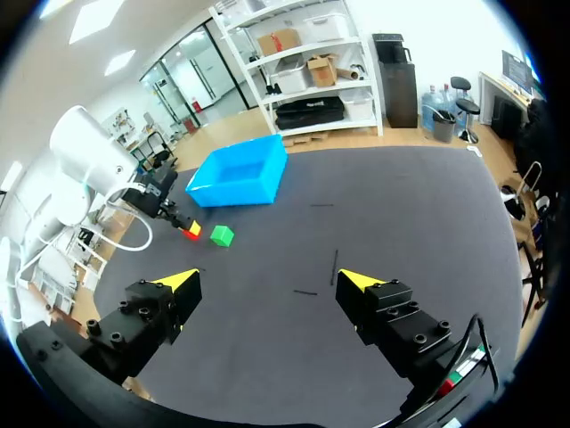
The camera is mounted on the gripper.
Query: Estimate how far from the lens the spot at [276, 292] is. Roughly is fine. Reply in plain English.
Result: From the viewpoint of this photo, the spot at [276, 292] is 27cm away.
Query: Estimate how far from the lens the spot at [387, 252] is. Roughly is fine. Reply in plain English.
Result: From the viewpoint of this photo, the spot at [387, 252] is 24cm away.
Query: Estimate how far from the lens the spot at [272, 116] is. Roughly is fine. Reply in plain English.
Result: From the viewpoint of this photo, the spot at [272, 116] is 186cm away.
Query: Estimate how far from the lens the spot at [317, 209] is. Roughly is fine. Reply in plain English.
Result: From the viewpoint of this photo, the spot at [317, 209] is 34cm away.
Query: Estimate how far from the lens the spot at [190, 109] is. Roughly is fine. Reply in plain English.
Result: From the viewpoint of this photo, the spot at [190, 109] is 366cm away.
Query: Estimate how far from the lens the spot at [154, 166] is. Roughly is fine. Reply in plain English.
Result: From the viewpoint of this photo, the spot at [154, 166] is 329cm away.
